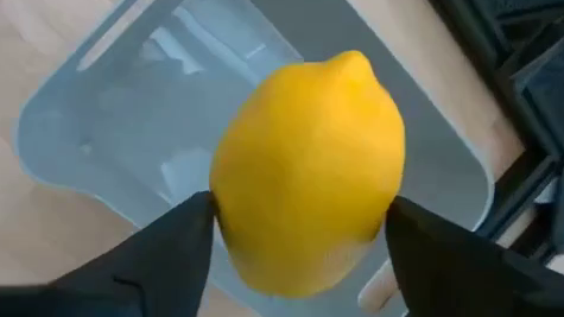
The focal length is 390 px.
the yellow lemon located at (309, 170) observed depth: 3.5 inches
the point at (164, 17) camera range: 8.4 inches
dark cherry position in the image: no dark cherry visible
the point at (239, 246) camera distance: 4.2 inches
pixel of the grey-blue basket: (159, 106)
